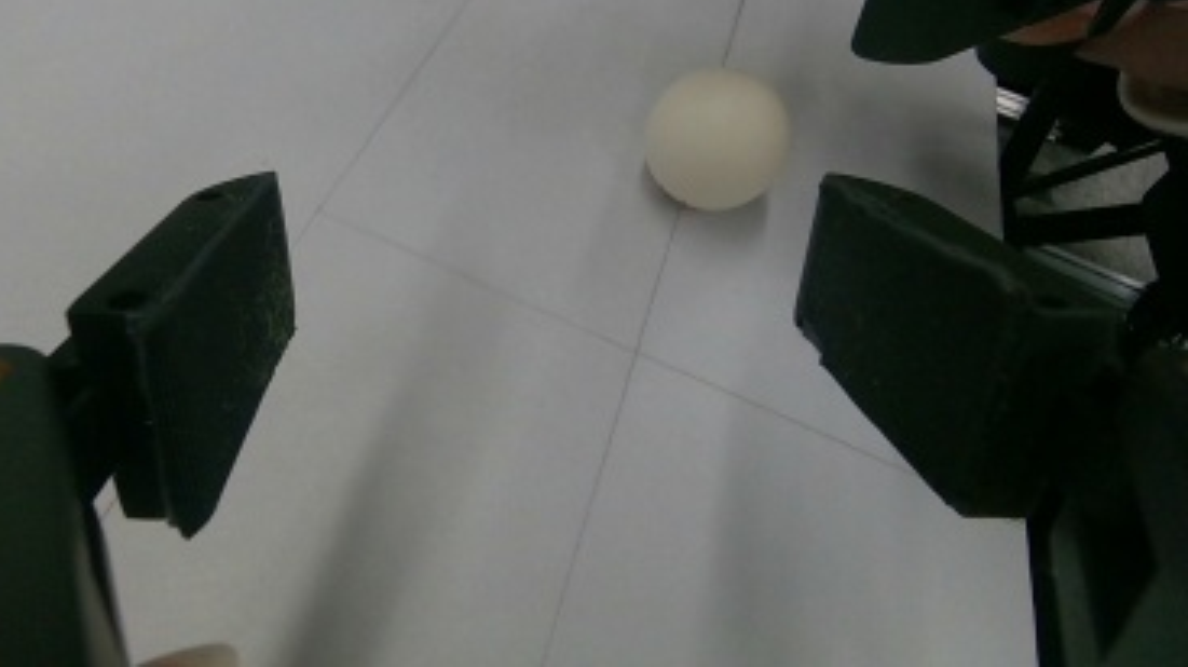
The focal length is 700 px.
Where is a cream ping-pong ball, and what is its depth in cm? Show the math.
Position in the image: (717, 118)
Edges: (649, 139), (788, 139)
Span in pixels = 788 − 649 = 139 px
Actual span ≈ 3.7 cm
Distance from the camera = focal length × actual span / span in pixels = 700 × 3.7 / 139 = 18.6 cm
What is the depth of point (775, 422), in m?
0.18
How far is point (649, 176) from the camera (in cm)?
21.8
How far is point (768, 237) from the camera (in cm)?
21.3
